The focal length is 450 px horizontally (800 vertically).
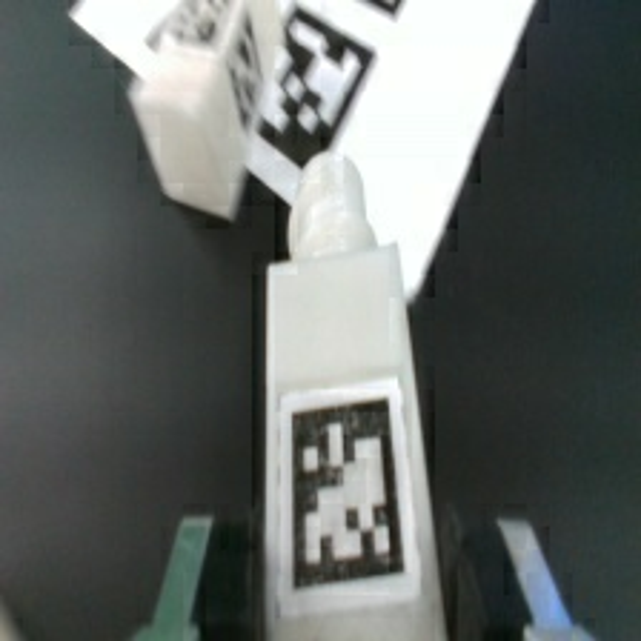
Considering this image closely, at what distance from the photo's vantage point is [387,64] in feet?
0.610

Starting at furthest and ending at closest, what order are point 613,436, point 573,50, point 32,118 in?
point 32,118 → point 573,50 → point 613,436

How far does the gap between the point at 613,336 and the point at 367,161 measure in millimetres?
86

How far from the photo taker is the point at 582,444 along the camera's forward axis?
125mm

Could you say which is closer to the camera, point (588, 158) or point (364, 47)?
point (588, 158)

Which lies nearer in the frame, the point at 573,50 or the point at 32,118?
the point at 573,50

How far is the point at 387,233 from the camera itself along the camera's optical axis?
158 mm

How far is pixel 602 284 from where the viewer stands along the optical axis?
139mm

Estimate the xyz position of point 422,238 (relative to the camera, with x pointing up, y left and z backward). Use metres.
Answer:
(0.015, -0.033, -0.155)

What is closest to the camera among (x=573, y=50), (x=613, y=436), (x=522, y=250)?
(x=613, y=436)

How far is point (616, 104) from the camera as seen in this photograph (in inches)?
6.35

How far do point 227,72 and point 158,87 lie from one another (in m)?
0.023

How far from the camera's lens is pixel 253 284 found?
0.159 m

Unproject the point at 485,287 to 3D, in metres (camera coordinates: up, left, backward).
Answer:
(0.005, -0.051, -0.145)

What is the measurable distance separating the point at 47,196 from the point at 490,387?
180mm

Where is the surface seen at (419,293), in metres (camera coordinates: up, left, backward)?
(0.004, -0.031, -0.148)

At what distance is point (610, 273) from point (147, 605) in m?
0.149

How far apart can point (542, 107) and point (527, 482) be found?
8.4 cm

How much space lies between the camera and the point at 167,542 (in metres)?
0.133

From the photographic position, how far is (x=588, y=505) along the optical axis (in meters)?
0.120

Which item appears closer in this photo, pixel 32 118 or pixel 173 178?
pixel 173 178

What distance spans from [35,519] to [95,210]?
0.073 metres

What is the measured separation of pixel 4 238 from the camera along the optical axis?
18.6cm
